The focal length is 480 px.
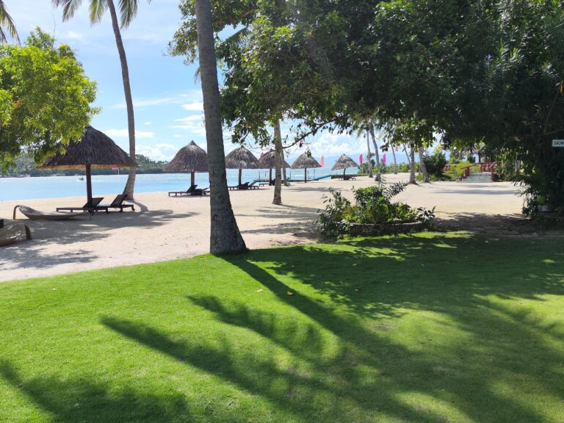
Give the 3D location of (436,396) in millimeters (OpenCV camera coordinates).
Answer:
(966, 1163, 3057)

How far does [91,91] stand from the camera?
532 inches

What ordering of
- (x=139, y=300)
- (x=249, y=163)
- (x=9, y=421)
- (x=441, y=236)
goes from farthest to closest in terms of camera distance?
(x=249, y=163) > (x=441, y=236) > (x=139, y=300) > (x=9, y=421)

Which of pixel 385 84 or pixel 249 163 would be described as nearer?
pixel 385 84

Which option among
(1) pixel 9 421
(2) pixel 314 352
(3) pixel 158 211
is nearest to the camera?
(1) pixel 9 421

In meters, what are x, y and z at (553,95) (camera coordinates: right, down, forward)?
(4.92, -2.10, 8.97)

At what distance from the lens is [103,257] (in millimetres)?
8387

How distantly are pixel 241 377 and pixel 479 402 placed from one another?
1.52 meters

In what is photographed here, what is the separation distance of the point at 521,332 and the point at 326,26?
5.41 m

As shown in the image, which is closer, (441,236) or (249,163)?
(441,236)

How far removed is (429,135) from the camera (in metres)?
12.2

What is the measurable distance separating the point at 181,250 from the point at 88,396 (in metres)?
5.96

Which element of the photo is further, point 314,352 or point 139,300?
point 139,300

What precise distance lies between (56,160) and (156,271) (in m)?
12.8

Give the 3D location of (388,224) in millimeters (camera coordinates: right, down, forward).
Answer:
(2258, 273, 10293)

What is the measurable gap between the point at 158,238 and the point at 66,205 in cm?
1233

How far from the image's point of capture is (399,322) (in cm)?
449

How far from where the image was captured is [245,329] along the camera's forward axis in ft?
14.1

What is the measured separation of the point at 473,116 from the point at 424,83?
4.62ft

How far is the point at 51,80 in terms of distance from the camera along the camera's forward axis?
11.5m

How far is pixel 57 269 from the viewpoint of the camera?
7.39 metres

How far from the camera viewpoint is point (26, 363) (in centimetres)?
355

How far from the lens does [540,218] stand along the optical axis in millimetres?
10964
